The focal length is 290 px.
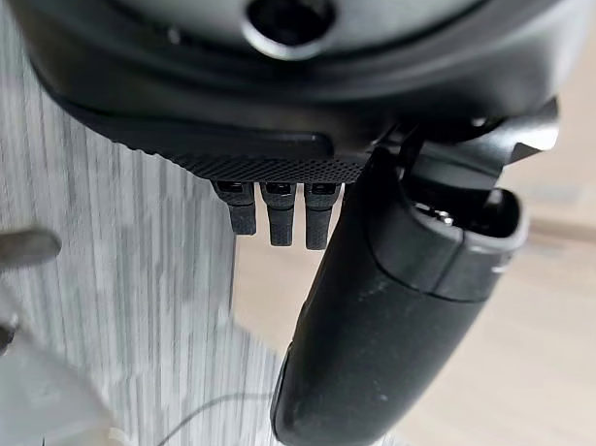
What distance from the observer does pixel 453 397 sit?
375 mm

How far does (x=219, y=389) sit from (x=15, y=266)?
2.023 feet

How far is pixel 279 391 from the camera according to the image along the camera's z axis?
100mm

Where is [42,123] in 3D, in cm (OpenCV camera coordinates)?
(-41.6, -16.1, 49.7)

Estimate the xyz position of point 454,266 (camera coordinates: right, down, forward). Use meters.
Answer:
(0.029, 0.008, 0.054)

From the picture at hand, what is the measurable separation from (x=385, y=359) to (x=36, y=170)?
64.3 cm

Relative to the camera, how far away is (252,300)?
0.758m

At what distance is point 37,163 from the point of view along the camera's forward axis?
50.5 cm

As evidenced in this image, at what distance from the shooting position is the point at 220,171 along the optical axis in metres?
0.089

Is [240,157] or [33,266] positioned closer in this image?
[240,157]

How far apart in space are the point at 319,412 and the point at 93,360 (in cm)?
75.2

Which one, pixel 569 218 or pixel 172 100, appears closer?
pixel 172 100

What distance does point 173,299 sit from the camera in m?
0.726

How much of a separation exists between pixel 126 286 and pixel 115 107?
0.705 meters

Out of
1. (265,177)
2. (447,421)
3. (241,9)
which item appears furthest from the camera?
(447,421)

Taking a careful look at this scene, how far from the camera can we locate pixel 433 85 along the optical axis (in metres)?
0.043

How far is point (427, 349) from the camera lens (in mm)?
65

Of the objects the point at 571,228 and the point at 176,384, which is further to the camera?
the point at 176,384

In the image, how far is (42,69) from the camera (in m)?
0.053

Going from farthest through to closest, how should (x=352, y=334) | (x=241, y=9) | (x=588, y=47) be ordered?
(x=588, y=47), (x=352, y=334), (x=241, y=9)

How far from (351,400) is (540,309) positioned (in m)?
0.332

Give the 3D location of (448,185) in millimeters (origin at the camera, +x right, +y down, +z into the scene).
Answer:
(28, -7, 55)

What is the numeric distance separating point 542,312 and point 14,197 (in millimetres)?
759
